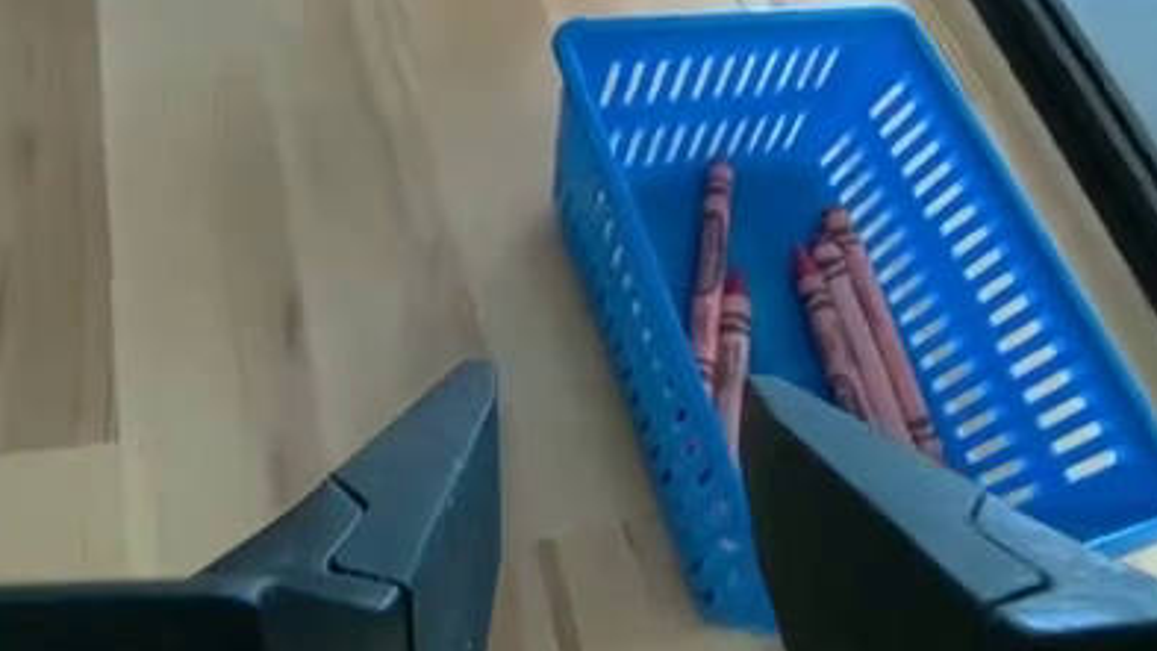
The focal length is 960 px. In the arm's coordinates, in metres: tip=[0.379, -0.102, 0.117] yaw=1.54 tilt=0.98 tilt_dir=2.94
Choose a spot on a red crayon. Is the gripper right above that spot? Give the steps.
Red crayon: at (843, 234)
Spot straight below the gripper: (461, 639)
Error right in the image ~ 0.105 m
Error up in the image ~ 0.118 m
Image right, in the arm's axes = (cos(yaw), sin(yaw)) = (cos(1.54), sin(1.54)) = (0.031, 1.000)
Image up, in the arm's axes = (-sin(yaw), cos(yaw)) = (-1.000, 0.031)
Move = error right * image right + error up * image up = 0.105 * (0.031, 1.000) + 0.118 * (-1.000, 0.031) = (-0.115, 0.109) m
Goal = tip + move = (0.379, -0.102) + (-0.115, 0.109) = (0.264, 0.007) m
Distance to move = sqrt((-0.115)**2 + 0.109**2) = 0.158 m
Lined up (within 0.02 m)? 0.158 >= 0.02, so no
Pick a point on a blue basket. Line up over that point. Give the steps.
Blue basket: at (805, 92)
Spot straight below the gripper: (461, 639)
Error right in the image ~ 0.087 m
Error up in the image ~ 0.152 m
Image right, in the arm's axes = (cos(yaw), sin(yaw)) = (cos(1.54), sin(1.54)) = (0.031, 1.000)
Image up, in the arm's axes = (-sin(yaw), cos(yaw)) = (-1.000, 0.031)
Move = error right * image right + error up * image up = 0.087 * (0.031, 1.000) + 0.152 * (-1.000, 0.031) = (-0.149, 0.092) m
Goal = tip + move = (0.379, -0.102) + (-0.149, 0.092) = (0.230, -0.010) m
Distance to move = sqrt((-0.149)**2 + 0.092**2) = 0.175 m
Lined up before the move (within 0.02 m)? 0.175 >= 0.02, so no
